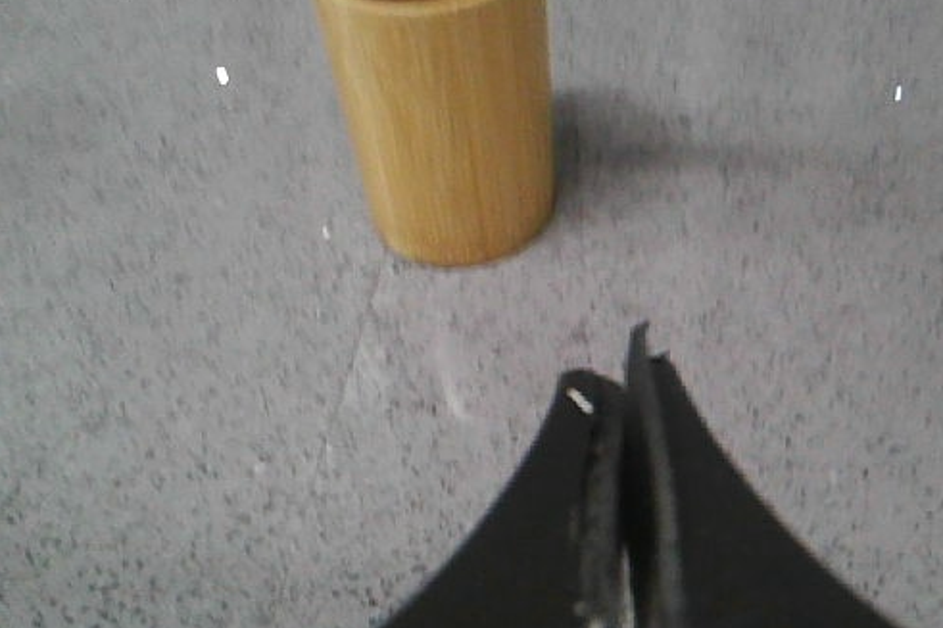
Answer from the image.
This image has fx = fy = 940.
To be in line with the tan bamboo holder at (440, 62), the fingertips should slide 58 millimetres to the left.
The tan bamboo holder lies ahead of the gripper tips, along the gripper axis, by 208 millimetres.
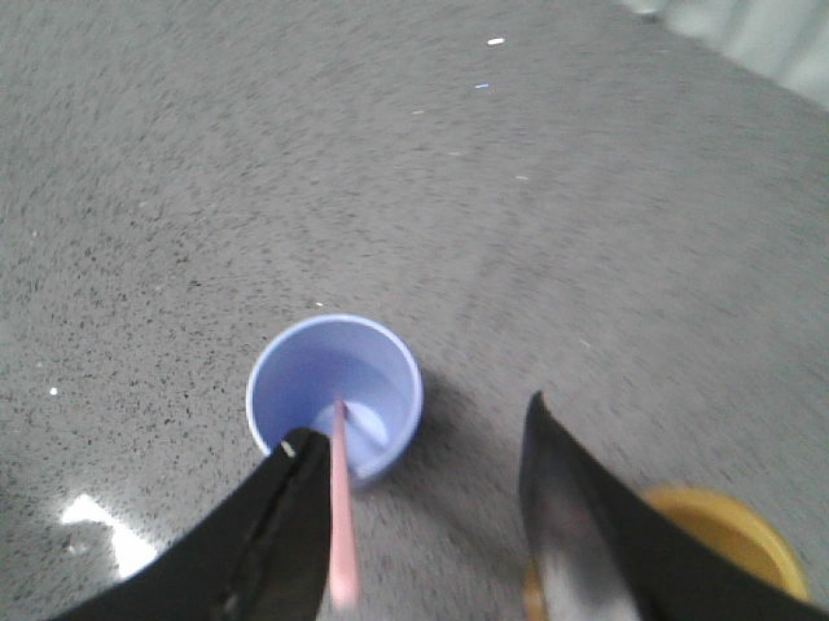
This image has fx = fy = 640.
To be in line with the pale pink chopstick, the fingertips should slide 21 millimetres to the left.
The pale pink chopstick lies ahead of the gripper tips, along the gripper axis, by 38 millimetres.
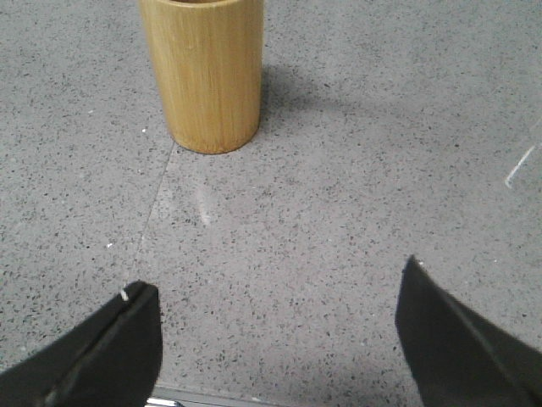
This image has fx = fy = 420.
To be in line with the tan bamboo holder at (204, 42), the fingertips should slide 43 millimetres to the left.
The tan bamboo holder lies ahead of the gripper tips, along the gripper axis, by 173 millimetres.
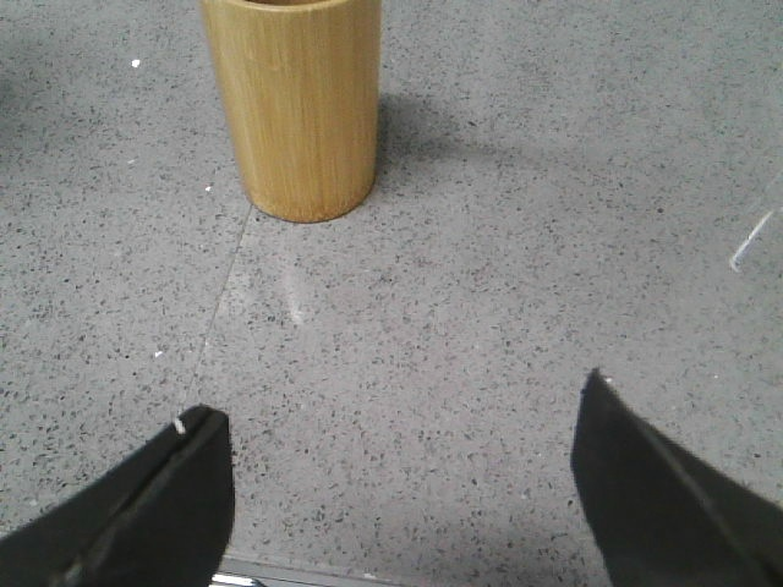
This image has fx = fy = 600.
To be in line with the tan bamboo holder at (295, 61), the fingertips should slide 43 millimetres to the left.
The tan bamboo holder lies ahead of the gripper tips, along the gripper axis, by 173 millimetres.
